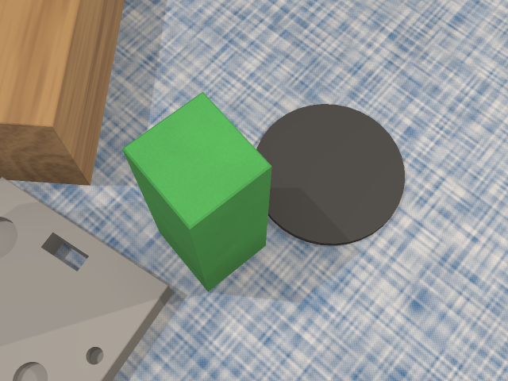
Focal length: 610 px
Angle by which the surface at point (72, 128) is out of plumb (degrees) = 0
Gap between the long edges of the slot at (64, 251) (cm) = 1
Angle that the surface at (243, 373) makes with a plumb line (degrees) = 90
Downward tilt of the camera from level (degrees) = 68
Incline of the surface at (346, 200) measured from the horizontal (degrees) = 0
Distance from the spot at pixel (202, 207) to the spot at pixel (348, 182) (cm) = 14
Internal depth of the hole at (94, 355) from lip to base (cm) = 1
